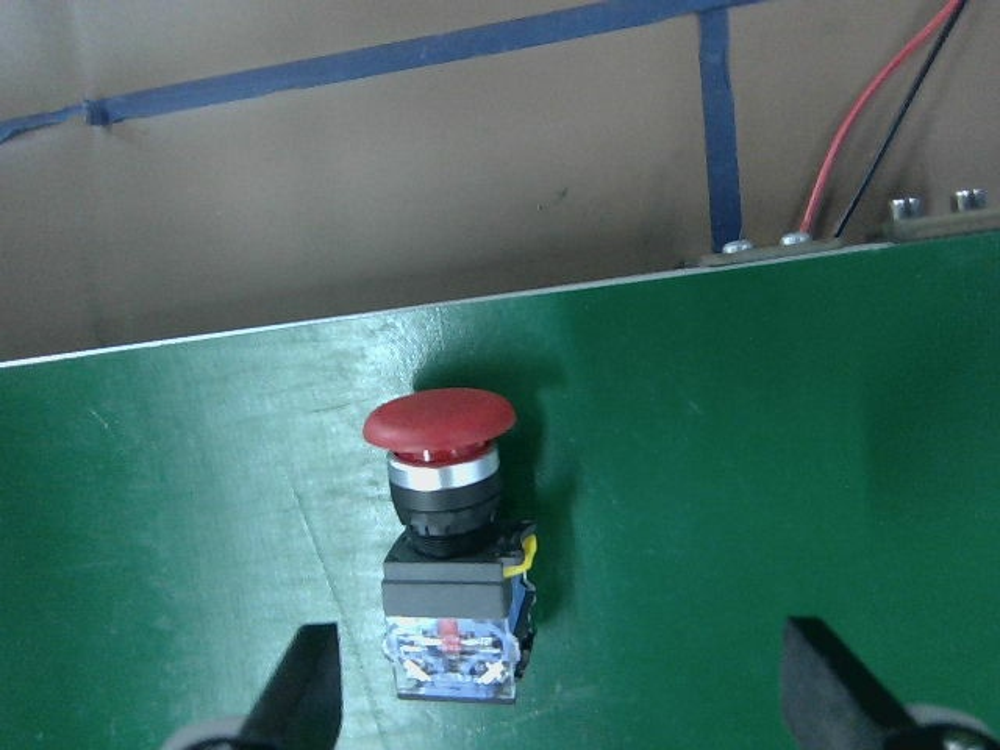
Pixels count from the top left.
The end effector points straight at the red mushroom-capped push-button located at (450, 533) after shifting 1 inch left and 1 inch up.
The red mushroom-capped push-button located at (450, 533) lies ahead of the gripper tips, along the gripper axis, by 1 inch.
